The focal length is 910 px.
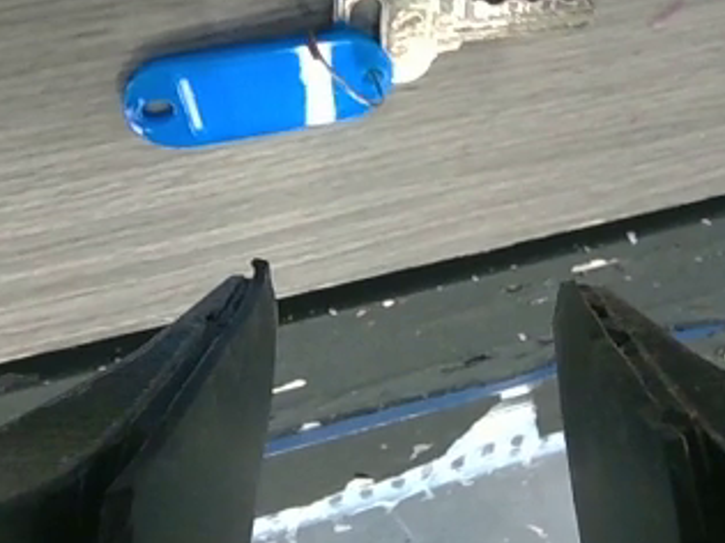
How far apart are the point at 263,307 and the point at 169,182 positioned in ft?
0.167

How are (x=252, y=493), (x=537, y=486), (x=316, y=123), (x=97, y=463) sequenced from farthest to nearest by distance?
(x=537, y=486) → (x=316, y=123) → (x=252, y=493) → (x=97, y=463)

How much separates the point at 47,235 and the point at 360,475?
159mm

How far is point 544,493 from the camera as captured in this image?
37.7 centimetres

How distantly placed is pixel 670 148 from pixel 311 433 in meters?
0.138

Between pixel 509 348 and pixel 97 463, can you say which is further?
pixel 509 348

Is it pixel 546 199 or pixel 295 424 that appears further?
pixel 295 424

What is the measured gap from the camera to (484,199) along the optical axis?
0.212 meters

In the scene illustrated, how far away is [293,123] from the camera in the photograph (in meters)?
0.171

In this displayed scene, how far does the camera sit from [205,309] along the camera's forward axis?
12.9cm

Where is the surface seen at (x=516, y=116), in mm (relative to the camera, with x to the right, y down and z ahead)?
(33, -34, 192)

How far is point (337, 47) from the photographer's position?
158mm

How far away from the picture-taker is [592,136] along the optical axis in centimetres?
20.4

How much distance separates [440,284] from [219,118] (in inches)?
3.58

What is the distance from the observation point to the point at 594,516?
0.387 ft

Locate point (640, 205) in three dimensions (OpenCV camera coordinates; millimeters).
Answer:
(73, -17, 232)

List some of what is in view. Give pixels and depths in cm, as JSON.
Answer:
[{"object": "blue key", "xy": [261, 88], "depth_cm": 16.2}]

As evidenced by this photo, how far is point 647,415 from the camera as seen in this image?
0.296 ft
